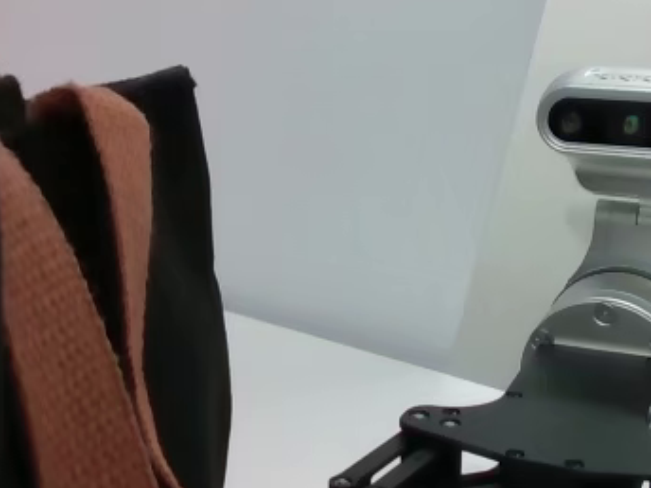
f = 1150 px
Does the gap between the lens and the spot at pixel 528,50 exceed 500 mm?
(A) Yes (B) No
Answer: A
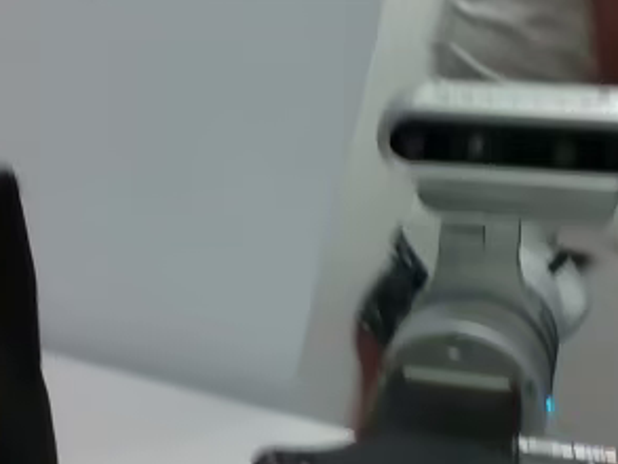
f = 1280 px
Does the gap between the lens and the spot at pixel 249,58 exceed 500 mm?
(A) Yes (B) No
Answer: A
